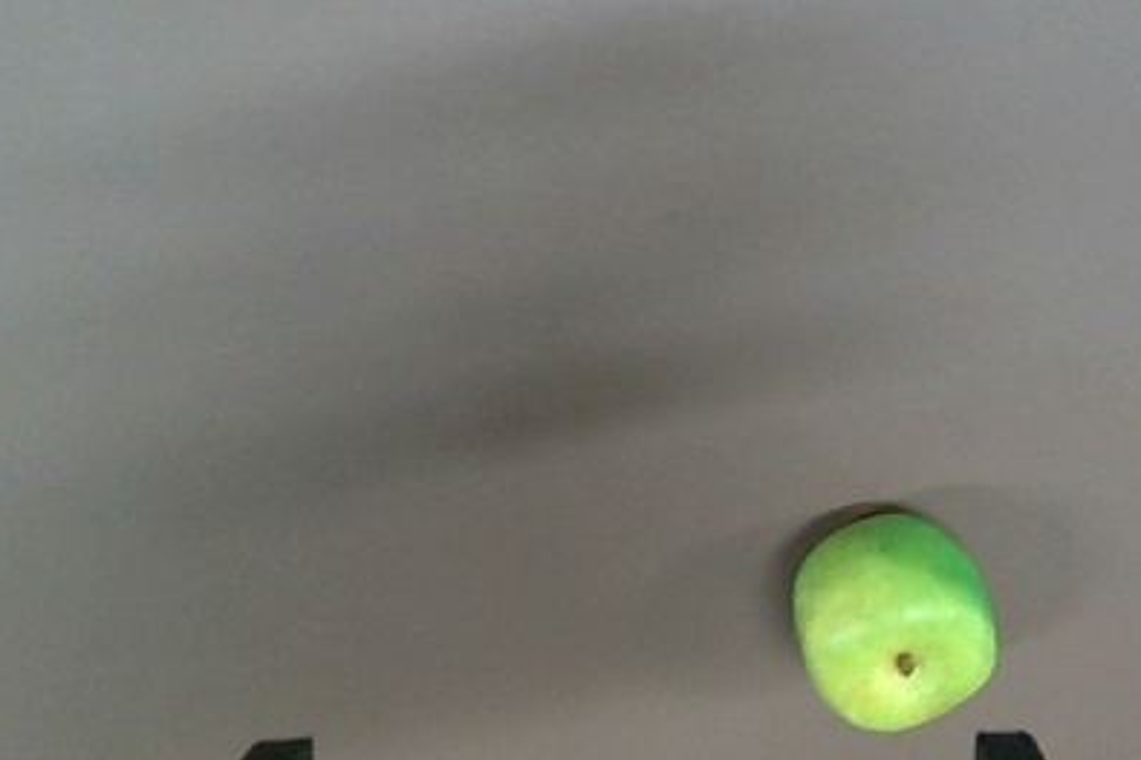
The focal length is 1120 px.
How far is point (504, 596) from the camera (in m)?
0.489
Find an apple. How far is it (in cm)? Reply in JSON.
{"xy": [894, 619], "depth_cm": 41.8}
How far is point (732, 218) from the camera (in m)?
0.430
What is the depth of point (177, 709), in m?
0.510
